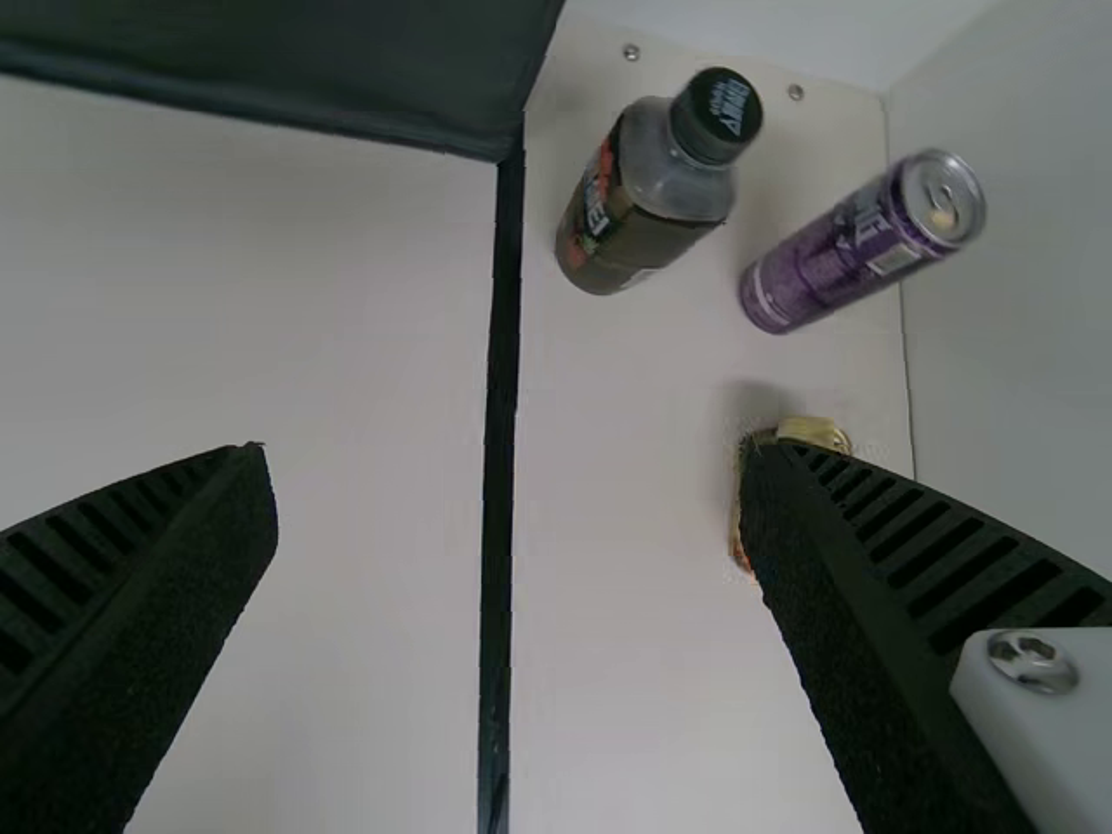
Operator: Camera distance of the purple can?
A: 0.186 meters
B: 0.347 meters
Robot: B: 0.347 meters
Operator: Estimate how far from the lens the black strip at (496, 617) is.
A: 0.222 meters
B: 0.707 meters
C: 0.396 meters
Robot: C: 0.396 meters
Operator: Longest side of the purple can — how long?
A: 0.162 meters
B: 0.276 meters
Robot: A: 0.162 meters
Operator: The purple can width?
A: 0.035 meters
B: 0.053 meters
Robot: B: 0.053 meters
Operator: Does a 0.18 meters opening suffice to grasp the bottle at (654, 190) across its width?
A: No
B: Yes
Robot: B: Yes
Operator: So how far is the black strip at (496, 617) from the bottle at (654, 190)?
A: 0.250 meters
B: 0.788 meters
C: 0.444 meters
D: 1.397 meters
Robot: A: 0.250 meters
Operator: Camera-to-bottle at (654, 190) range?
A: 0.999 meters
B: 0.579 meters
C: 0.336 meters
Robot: C: 0.336 meters
